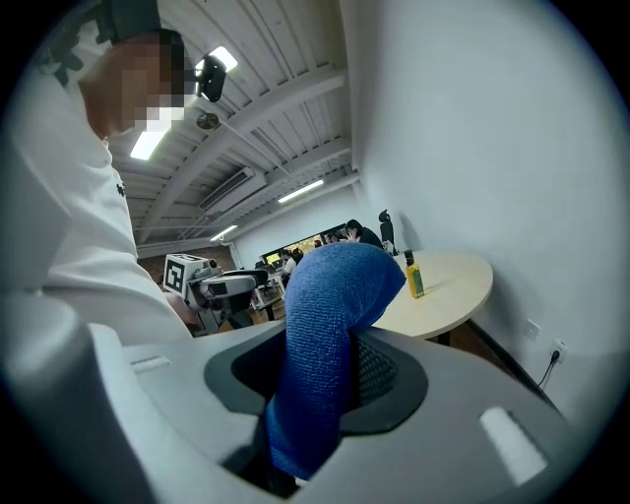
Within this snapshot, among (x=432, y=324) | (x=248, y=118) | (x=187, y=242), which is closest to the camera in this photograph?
(x=432, y=324)

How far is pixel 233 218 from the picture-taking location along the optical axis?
15.132 ft

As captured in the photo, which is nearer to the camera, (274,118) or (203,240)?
(274,118)

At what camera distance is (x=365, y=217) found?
416.0 centimetres

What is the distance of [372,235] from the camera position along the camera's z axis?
1935mm

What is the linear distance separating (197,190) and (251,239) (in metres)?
2.890

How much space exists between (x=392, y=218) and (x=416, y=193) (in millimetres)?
1157

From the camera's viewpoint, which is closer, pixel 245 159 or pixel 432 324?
pixel 432 324

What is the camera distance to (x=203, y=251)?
14.295ft

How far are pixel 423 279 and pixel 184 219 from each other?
4.715 meters

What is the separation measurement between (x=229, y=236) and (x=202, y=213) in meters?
1.653

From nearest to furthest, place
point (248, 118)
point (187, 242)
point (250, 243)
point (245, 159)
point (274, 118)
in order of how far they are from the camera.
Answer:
point (248, 118) → point (274, 118) → point (245, 159) → point (187, 242) → point (250, 243)

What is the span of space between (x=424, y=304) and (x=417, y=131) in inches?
46.40

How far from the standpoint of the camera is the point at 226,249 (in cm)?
522.0

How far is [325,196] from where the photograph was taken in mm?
4491

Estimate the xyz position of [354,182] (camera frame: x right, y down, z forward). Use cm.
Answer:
(107.1, -189.6, 400.3)

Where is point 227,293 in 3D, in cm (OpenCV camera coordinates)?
(-14.5, 7.4, 21.5)

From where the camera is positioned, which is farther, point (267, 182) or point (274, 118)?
point (267, 182)

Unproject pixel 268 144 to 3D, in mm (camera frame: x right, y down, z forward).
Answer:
(-839, -1777, 2161)

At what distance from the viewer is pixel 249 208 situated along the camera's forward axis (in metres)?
4.461

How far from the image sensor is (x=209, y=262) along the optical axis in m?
0.257

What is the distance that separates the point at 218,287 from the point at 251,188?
3178 millimetres

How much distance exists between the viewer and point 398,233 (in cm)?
232.9
